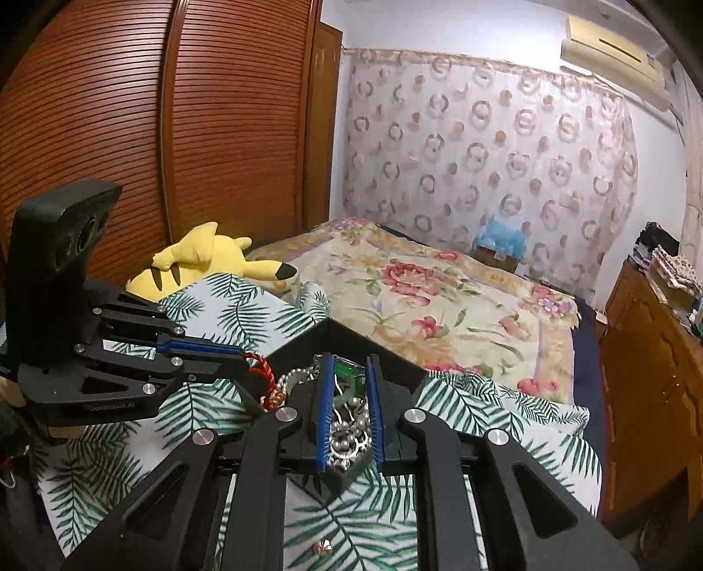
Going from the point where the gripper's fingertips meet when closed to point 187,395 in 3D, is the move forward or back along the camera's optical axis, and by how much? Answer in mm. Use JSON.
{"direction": "forward", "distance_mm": 124}

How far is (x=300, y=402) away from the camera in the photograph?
0.09 metres

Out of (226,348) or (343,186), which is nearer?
(226,348)

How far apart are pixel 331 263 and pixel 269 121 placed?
28.11 inches

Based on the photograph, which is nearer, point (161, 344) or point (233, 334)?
point (161, 344)

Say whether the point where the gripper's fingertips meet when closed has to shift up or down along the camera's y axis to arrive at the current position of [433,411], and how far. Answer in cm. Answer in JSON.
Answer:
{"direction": "down", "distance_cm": 8.7}

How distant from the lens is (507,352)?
0.74 meters

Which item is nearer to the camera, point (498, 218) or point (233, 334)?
point (233, 334)

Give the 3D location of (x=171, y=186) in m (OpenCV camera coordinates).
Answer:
(-0.637, -0.394, 0.754)

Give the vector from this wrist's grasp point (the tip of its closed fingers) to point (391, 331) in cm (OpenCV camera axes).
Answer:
(12.2, 6.8, 66.3)

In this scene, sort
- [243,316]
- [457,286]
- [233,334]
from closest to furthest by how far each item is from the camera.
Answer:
[233,334] → [243,316] → [457,286]

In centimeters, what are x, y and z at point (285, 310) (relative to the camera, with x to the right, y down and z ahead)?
(-9.6, 2.1, 39.6)

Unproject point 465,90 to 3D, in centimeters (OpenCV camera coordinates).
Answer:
(80.4, -144.2, 135.5)

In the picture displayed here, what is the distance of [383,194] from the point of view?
6.876 ft

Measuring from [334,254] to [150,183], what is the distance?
32.94 inches

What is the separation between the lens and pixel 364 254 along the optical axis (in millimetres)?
1257

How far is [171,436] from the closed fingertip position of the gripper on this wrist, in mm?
228

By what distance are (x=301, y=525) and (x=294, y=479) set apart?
0.05 metres

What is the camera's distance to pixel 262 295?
42.2 centimetres

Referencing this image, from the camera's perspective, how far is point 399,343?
75.2cm

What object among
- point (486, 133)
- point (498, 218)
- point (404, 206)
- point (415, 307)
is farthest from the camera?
point (404, 206)

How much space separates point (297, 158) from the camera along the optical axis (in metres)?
1.22

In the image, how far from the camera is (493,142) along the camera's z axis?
4.735 ft

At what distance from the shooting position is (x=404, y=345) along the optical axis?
0.74 metres

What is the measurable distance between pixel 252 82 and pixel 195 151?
0.39 m

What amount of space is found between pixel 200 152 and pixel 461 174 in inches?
65.20

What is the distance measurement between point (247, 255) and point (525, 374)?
106.3cm
